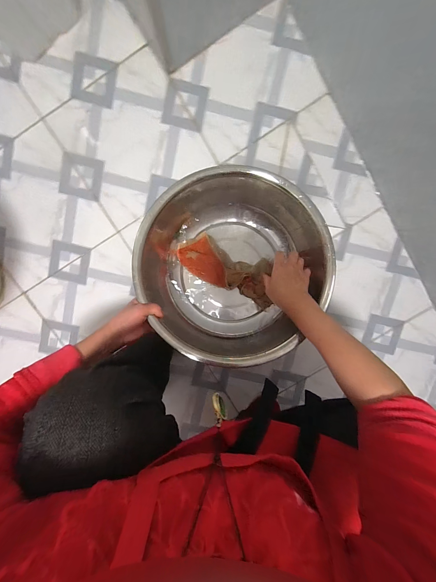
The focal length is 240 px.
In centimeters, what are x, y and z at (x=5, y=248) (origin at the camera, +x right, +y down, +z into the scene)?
(-53.1, -10.6, 60.5)

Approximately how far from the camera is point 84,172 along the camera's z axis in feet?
1.900

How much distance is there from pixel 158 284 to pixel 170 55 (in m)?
0.495

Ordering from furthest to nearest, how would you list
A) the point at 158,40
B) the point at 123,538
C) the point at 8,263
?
the point at 8,263 > the point at 158,40 > the point at 123,538

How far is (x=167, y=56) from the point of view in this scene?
1.715ft

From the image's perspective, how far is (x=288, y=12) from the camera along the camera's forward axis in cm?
52.1

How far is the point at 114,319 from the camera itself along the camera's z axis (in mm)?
421

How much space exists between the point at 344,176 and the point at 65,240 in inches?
27.74

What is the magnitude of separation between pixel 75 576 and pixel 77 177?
0.670 m

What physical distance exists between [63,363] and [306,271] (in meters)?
0.461

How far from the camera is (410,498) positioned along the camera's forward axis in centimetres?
20.4

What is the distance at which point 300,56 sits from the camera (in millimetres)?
541

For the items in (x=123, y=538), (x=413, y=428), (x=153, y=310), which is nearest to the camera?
(x=123, y=538)

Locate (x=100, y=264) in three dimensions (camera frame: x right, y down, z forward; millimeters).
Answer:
(-301, -68, 618)

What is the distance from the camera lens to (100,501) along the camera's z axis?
0.639 feet

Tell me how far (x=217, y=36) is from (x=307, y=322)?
0.650 metres

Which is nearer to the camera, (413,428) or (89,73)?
(413,428)

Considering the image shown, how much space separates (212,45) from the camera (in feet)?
1.776

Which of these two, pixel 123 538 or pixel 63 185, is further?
pixel 63 185

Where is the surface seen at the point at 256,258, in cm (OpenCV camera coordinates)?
(9.5, -7.9, 59.0)

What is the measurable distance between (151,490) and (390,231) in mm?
697

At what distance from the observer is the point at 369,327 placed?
648 mm

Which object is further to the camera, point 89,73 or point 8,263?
point 8,263
